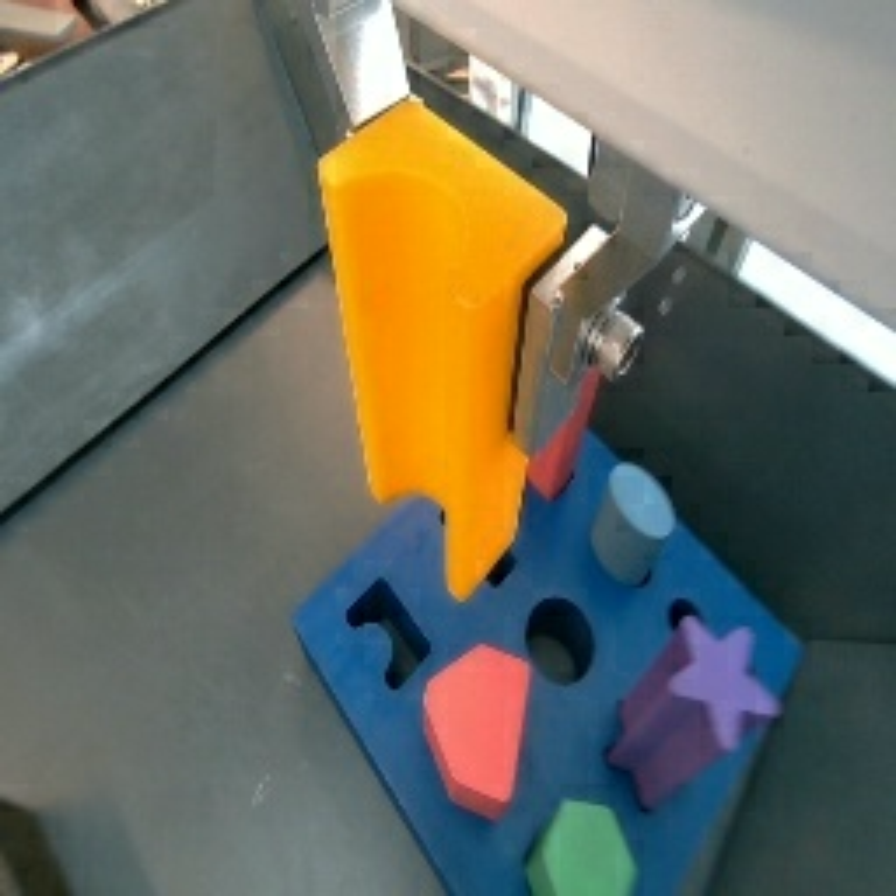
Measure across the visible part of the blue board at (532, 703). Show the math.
Actual size: about 23.3 cm
Edges: (410, 826), (697, 539)
Size in the image = sqrt((697 - 410)^2 + (826 - 539)^2) = 406 px
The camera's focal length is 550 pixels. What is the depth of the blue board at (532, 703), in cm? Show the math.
Depth = focal length * actual size / size in the image = 550 * 23.3 / 406 = 31.6 cm
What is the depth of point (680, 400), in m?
0.39
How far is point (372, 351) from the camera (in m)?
0.15
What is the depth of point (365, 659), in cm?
33.3
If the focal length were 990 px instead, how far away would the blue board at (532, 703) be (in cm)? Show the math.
Depth = focal length * actual size / size in the image = 990 * 23.3 / 406 = 56.8 cm
